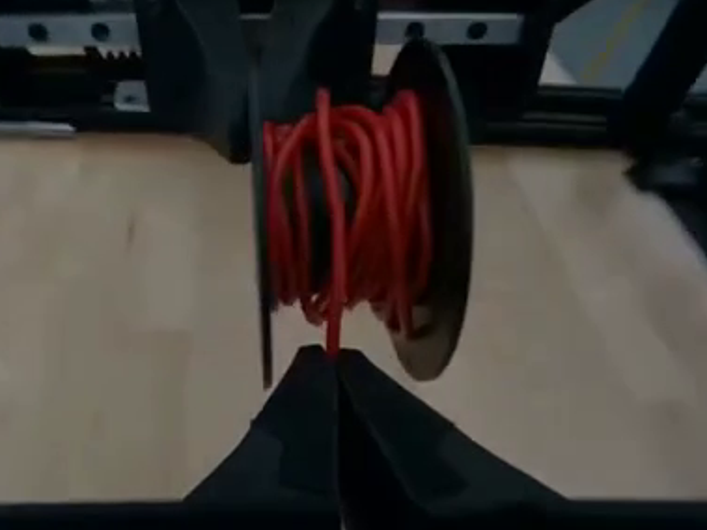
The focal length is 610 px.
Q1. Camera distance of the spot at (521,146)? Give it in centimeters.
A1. Roughly 53.1 centimeters.

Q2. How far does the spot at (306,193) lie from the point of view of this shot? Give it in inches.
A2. 4.2 inches from the camera.

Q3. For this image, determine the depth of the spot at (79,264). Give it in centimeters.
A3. Estimated at 35.8 centimeters.

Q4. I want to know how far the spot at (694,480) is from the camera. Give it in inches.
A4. Its depth is about 13.3 inches.

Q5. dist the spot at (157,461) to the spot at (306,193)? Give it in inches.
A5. roughly 8.9 inches

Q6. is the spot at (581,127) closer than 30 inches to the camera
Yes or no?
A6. yes

